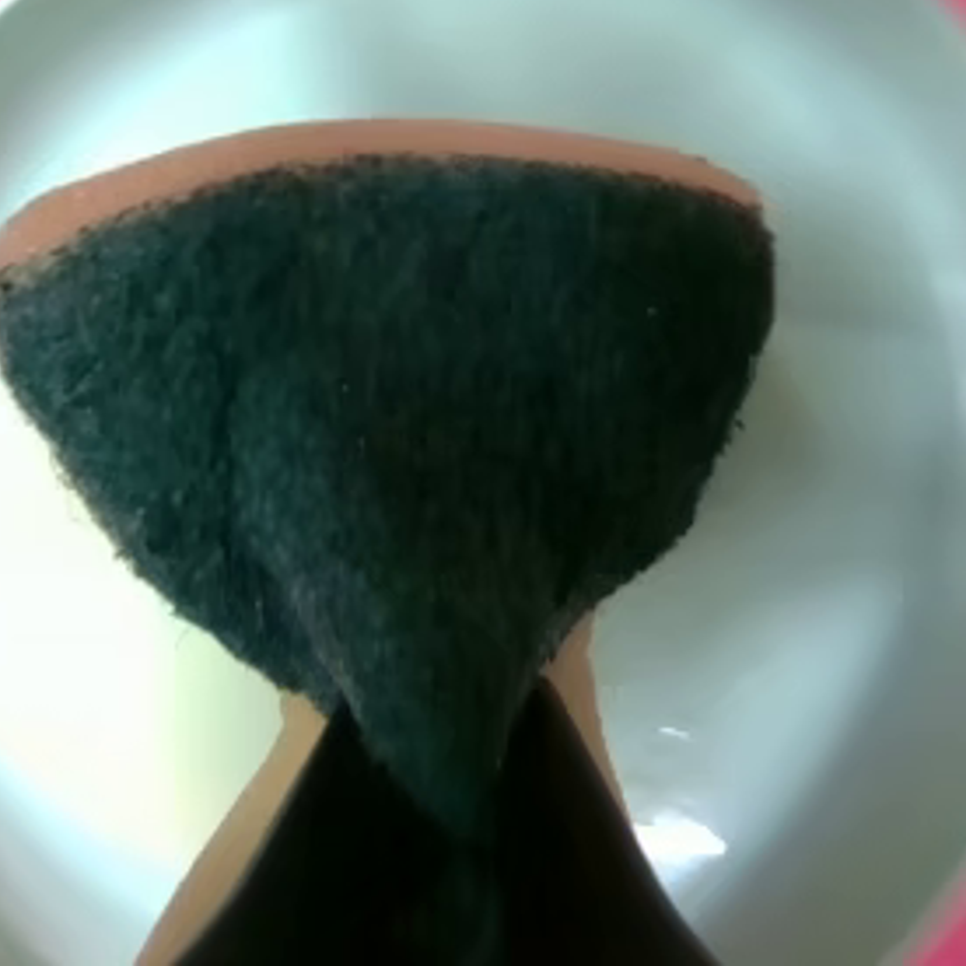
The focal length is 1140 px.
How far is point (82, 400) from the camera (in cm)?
7.8
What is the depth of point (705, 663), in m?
0.18
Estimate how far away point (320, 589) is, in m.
0.08
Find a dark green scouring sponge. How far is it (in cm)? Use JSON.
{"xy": [372, 358], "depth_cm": 7.6}
